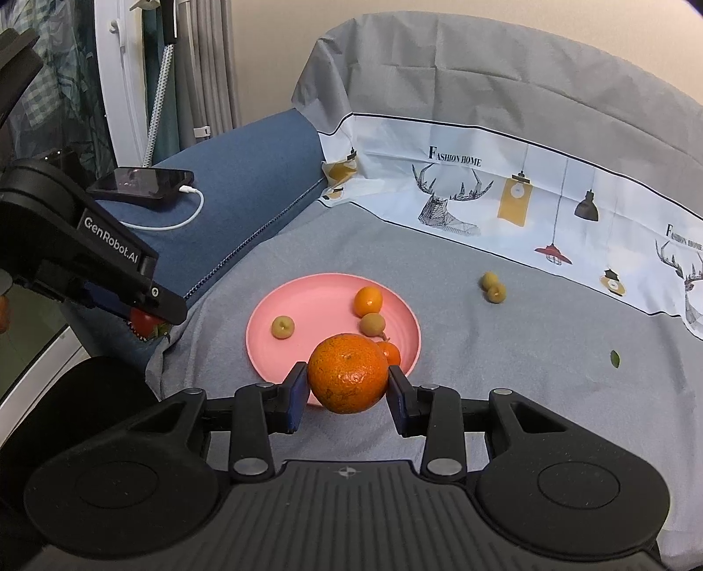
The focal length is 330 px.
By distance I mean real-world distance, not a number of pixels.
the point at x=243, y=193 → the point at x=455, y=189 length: 42.6 cm
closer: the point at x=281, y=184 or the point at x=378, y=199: the point at x=281, y=184
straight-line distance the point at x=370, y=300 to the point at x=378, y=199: 31.5 cm
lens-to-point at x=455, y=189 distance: 63.5 cm
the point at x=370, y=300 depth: 39.8 cm
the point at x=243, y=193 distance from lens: 44.5 cm
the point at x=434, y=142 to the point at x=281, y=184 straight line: 34.1 cm
